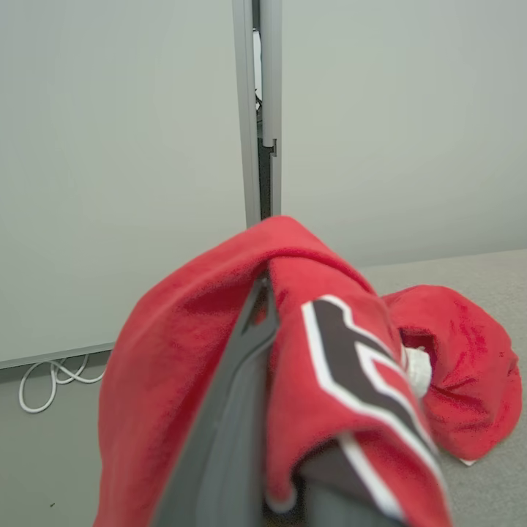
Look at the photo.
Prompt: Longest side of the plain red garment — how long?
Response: 12.8 centimeters

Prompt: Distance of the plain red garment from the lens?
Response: 25.3 centimeters

